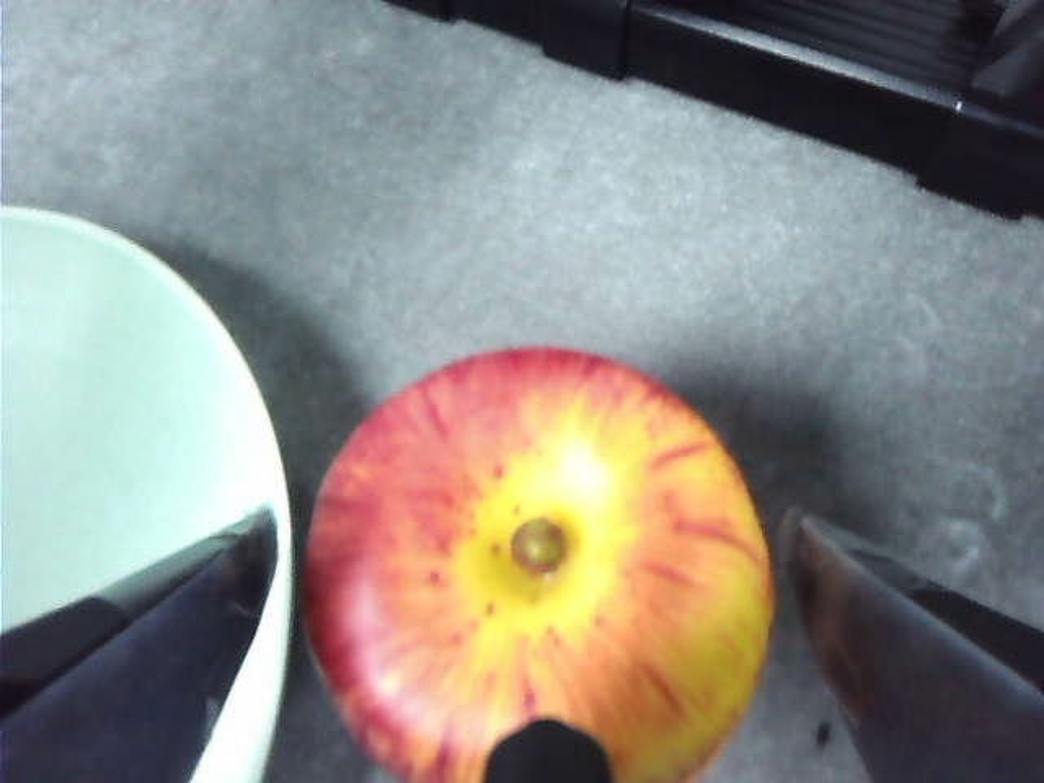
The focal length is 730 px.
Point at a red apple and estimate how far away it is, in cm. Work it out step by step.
Pixel: (653, 488)
Opposite edges: (307, 565), (769, 565)
Size in pixels = 769 − 307 = 462 px
Physical size ≈ 6.3 cm
Distance = focal length × physical size ÷ size in pixels = 730 × 6.3 ÷ 462 = 10.0 cm
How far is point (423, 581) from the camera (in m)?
0.097
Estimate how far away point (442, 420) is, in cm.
10.5
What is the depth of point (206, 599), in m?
0.106
